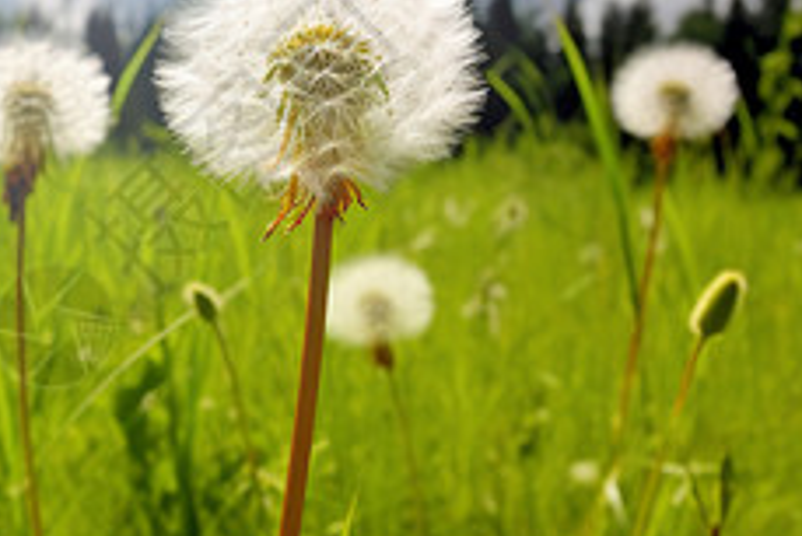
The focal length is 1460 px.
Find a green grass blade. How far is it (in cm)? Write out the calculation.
Location: (604, 152)
Edge pixels: (558, 19), (635, 306)
Size in pixels = sqrt((635 - 558)^2 + (306 - 19)^2) = 297 px
Actual size: about 7.8 cm
Depth = focal length * actual size / size in pixels = 1460 * 7.8 / 297 = 38.3 cm
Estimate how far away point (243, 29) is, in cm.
24.3
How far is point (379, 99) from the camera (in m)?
0.231
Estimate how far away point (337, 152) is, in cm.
22.1
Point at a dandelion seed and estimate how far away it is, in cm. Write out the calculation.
Location: (323, 68)
Edge pixels: (169, 117), (471, 22)
Size in pixels = sqrt((471 - 169)^2 + (117 - 22)^2) = 317 px
Actual size: about 5.1 cm
Depth = focal length * actual size / size in pixels = 1460 * 5.1 / 317 = 23.5 cm
